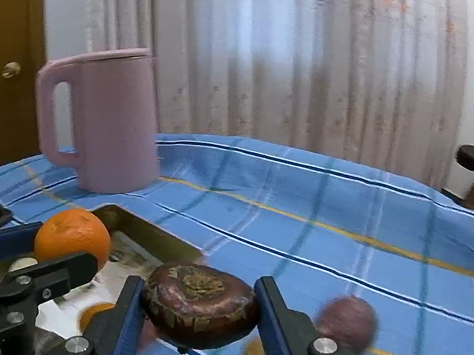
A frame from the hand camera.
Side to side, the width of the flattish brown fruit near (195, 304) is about 0.041 m.
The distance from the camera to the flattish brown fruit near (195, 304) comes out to 0.101 m.
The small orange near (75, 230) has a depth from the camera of 0.169 m.
